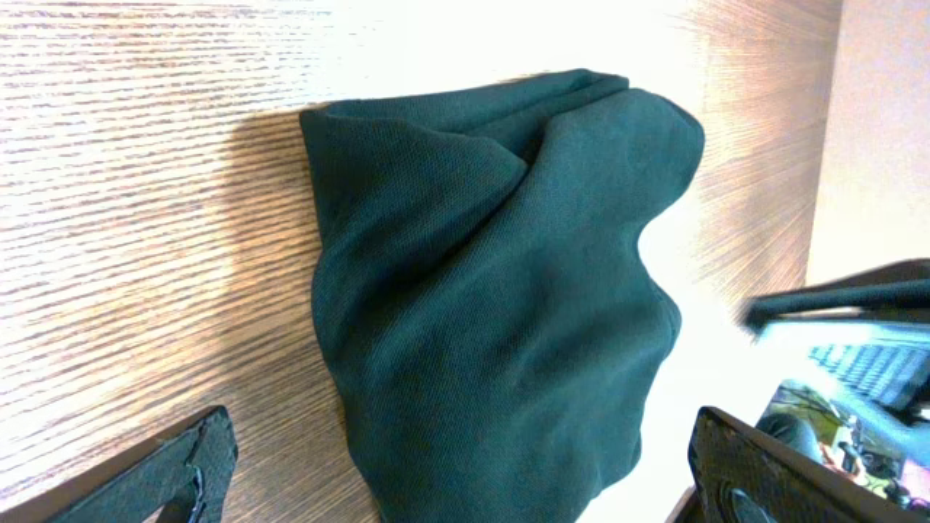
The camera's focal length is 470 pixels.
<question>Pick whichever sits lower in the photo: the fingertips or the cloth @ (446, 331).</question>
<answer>the fingertips</answer>
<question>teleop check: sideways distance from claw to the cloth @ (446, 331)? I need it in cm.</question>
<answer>left: 0.5</answer>
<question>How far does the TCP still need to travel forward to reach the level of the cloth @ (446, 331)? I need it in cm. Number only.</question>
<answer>5.6</answer>
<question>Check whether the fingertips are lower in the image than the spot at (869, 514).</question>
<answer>no</answer>
